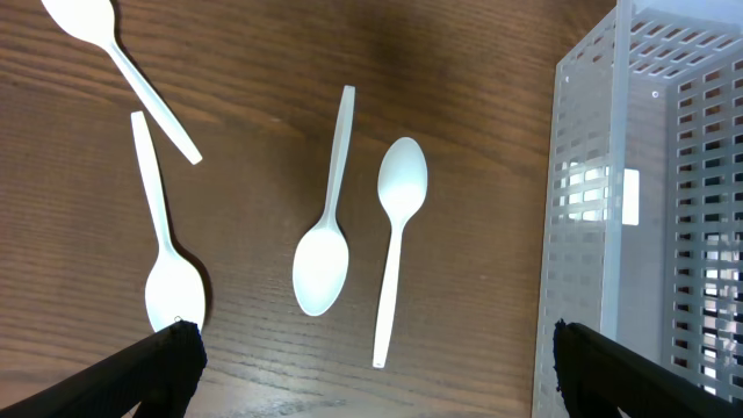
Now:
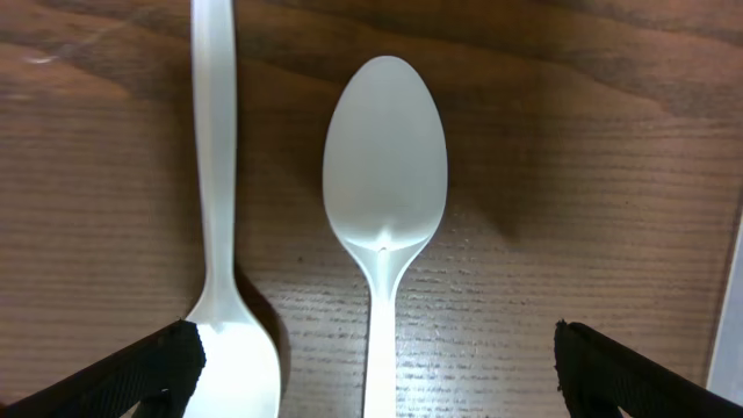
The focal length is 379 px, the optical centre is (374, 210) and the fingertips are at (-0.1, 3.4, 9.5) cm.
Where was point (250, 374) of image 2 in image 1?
[334, 259]
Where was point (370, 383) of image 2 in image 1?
[386, 274]
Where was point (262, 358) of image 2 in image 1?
[341, 251]
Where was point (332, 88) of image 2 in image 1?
[385, 146]
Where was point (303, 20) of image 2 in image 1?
[378, 121]
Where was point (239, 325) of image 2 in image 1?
[334, 233]
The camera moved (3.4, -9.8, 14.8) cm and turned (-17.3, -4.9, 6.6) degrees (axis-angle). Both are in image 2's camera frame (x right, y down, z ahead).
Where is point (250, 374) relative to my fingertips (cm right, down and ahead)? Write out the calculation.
In image 1: (334, 259)
Lens distortion: small
Without the rotation = (334, 259) rotated by (17.3, 4.9, -6.6) degrees = (366, 146)
Shift in y = 146 − 374 = -228 px
Pixels from centre = 146 − 210 = -64 px
Depth = (focal length × move down − pixels from centre × move ahead) ÷ shift = (379 × (-9.8) − (-64) × 14.8) ÷ (-228) = (-3714.2 − (-947.2)) ÷ (-228) = -2767 ÷ (-228) = 12.1 cm
Right of the camera = (x − centre x) × depth ÷ focal length = (250 − 374) × 12.1 ÷ 379 = -4.0 cm
Down from the camera = (y − centre y) × depth ÷ focal length = (374 − 210) × 12.1 ÷ 379 = 5.2 cm
Offset = (right, down, depth) − fingertips = (-4.0, 5.2, 12.1) − (-0.1, 3.4, 9.5) = (-3.9, 1.8, 2.6) cm
Would closing now pinch that exact spot? no
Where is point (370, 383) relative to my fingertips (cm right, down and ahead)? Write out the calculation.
In image 1: (386, 274)
Lens distortion: small
Without the rotation = (386, 274) rotated by (17.3, 4.9, -6.6) degrees = (419, 155)
Shift in y = 155 − 383 = -228 px
Pixels from centre = 155 − 210 = -55 px
Depth = (focal length × move down − pixels from centre × move ahead) ÷ shift = (379 × (-9.8) − (-55) × 14.8) ÷ (-228) = (-3714.2 − (-814)) ÷ (-228) = -2900.2 ÷ (-228) = 12.7 cm
Right of the camera = (x − centre x) × depth ÷ focal length = (370 − 374) × 12.7 ÷ 379 = -0.1 cm
Down from the camera = (y − centre y) × depth ÷ focal length = (383 − 210) × 12.7 ÷ 379 = 5.8 cm
Offset = (right, down, depth) − fingertips = (-0.1, 5.8, 12.7) − (-0.1, 3.4, 9.5) = (0.0, 2.4, 3.2) cm
Would closing now pinch that exact spot? no
